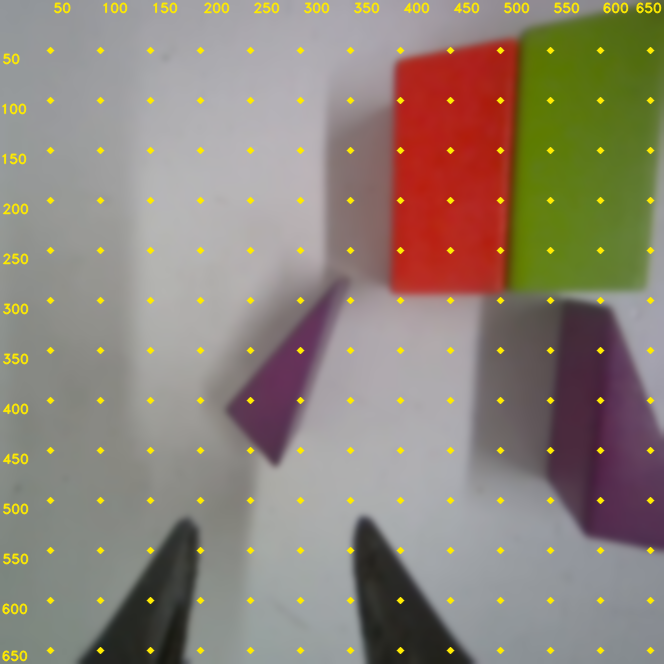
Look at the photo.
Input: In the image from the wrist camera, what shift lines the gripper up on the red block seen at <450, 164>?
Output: right 4.6 centimeters, up 7.9 centimeters
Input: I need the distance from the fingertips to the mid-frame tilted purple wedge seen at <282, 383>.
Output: approximately 4.2 centimeters
